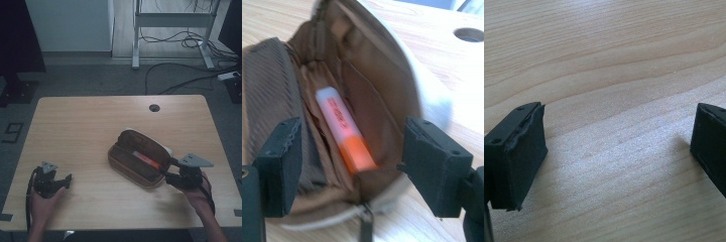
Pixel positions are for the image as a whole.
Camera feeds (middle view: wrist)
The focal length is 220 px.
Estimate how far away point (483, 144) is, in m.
0.204
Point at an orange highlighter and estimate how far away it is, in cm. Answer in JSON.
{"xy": [346, 135], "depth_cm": 20.1}
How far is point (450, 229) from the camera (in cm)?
15.8
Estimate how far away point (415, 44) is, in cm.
33.6
